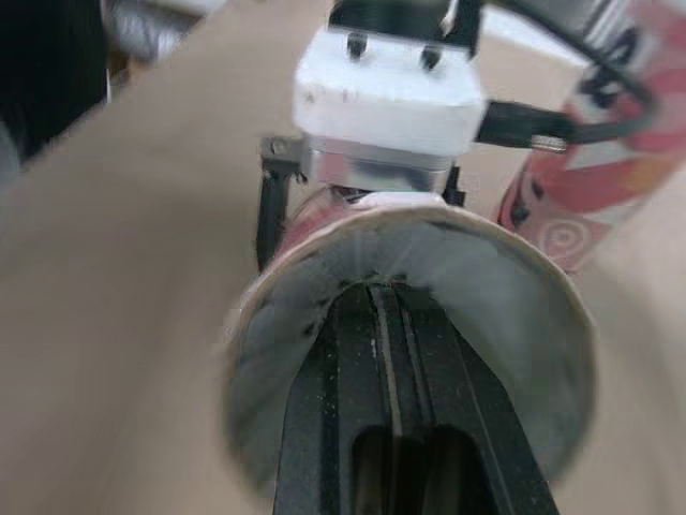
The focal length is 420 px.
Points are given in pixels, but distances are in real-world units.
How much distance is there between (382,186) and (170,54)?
12.26 inches

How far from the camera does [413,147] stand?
0.11 m

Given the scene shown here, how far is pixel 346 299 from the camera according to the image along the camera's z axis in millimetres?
79

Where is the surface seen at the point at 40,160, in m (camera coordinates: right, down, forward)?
(-0.181, -0.058, 0.245)

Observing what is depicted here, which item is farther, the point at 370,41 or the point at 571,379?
the point at 370,41

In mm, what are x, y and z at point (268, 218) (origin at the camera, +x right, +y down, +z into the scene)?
(-33, -17, 178)

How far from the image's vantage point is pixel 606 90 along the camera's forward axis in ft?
0.65

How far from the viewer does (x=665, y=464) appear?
20.6cm

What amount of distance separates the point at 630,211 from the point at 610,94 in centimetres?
6.7

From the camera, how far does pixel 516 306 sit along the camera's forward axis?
8.7 cm

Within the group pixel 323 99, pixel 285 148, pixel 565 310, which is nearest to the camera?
pixel 565 310

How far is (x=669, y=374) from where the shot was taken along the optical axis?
0.24 meters

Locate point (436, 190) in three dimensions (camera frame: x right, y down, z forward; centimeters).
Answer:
(2.6, -2.0, 12.4)

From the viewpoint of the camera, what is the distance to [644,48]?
181 millimetres

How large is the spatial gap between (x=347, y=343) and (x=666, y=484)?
22.0cm

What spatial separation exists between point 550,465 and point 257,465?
0.189 ft

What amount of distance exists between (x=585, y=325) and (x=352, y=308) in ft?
0.16

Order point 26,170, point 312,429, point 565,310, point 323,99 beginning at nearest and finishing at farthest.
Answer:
point 312,429 → point 565,310 → point 323,99 → point 26,170

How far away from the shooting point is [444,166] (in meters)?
0.12

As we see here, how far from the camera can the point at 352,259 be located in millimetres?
91

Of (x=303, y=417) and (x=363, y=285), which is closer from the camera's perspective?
(x=303, y=417)

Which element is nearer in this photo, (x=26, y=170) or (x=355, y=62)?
(x=355, y=62)

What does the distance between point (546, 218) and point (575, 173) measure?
0.03 m
